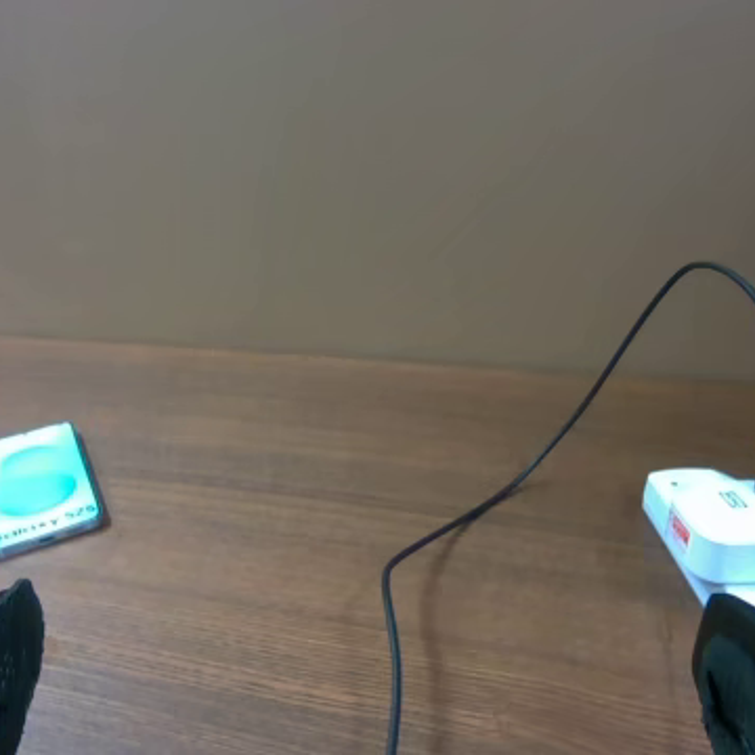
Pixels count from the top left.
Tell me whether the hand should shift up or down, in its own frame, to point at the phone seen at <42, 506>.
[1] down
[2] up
[1]
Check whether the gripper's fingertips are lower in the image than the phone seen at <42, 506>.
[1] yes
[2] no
[1]
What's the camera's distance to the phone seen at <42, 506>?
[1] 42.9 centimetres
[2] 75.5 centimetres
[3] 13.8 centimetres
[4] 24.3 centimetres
[1]
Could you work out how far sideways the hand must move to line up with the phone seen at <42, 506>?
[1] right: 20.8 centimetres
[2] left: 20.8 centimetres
[2]
